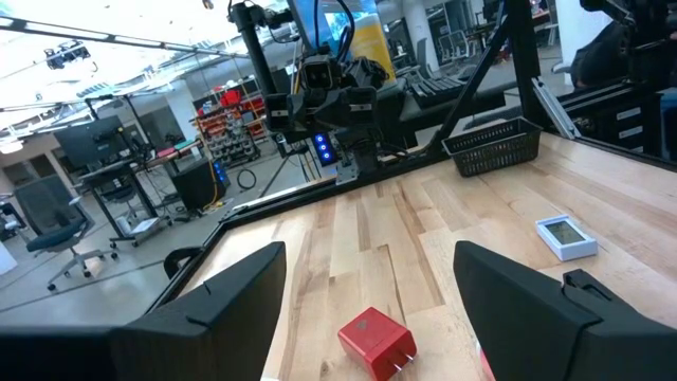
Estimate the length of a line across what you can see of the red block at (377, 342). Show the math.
Real size ≈ 4.5 cm
Edges: (360, 360), (399, 322)
Size in pixels = √((399 - 360)² + (360 - 322)²) = 54 px
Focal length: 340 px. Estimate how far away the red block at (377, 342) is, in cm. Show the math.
Distance = focal length × real size / size in pixels = 340 × 4.5 / 54 = 28.3 cm
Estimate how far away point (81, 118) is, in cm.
456.0
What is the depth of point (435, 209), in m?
0.543
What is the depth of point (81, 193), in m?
3.970
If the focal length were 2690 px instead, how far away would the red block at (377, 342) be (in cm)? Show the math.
Distance = focal length × real size / size in pixels = 2690 × 4.5 / 54 = 224.2 cm
